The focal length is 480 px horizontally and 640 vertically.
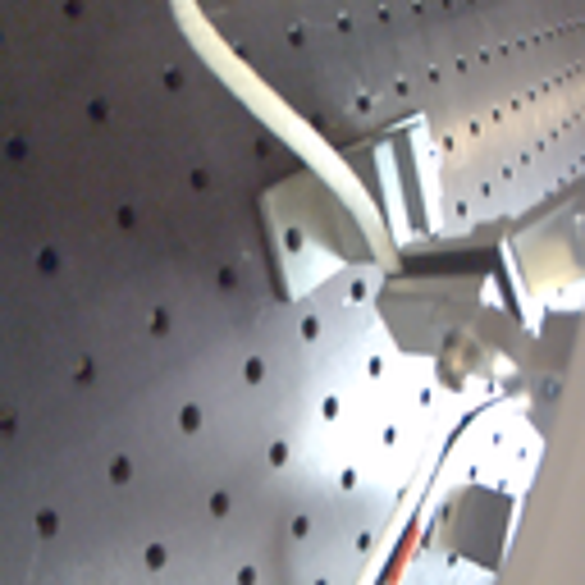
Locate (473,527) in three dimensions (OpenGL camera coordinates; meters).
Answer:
(0.089, -0.088, -0.221)

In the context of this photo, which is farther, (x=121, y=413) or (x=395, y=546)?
(x=395, y=546)

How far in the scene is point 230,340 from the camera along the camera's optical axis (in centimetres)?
15.0

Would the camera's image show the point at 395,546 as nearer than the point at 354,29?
No

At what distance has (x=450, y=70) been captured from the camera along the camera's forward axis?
213 millimetres

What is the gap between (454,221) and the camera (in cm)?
21.7

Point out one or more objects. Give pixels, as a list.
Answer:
- bracket (345, 207)

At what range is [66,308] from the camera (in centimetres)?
12.0

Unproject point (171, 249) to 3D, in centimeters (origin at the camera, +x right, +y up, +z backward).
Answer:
(-3.7, 1.0, -13.8)

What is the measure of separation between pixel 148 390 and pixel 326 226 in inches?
2.90

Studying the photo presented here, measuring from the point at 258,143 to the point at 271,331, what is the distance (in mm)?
48

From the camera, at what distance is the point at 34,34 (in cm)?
11.1

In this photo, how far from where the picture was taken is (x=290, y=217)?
158 millimetres

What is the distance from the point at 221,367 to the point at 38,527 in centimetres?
6.7

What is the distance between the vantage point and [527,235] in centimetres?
10.9

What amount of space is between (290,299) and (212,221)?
0.107 ft

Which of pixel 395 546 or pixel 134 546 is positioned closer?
pixel 134 546

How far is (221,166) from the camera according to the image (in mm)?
147
